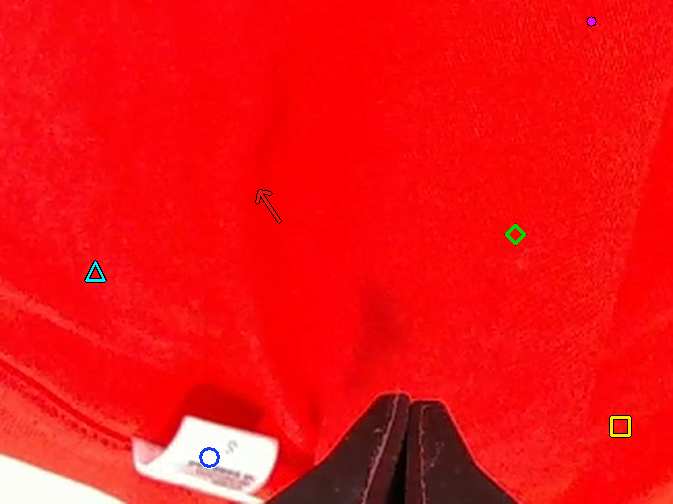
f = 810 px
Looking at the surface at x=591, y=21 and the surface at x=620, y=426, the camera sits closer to the surface at x=591, y=21.
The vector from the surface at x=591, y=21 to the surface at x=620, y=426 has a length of 98 mm.
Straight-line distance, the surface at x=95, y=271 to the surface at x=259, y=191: 36 mm.
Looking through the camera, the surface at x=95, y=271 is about 165 mm away.
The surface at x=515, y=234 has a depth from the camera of 161 mm.
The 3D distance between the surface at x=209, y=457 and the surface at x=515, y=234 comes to 82 mm.
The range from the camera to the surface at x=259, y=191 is 158 mm.
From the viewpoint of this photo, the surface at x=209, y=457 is 179 mm away.
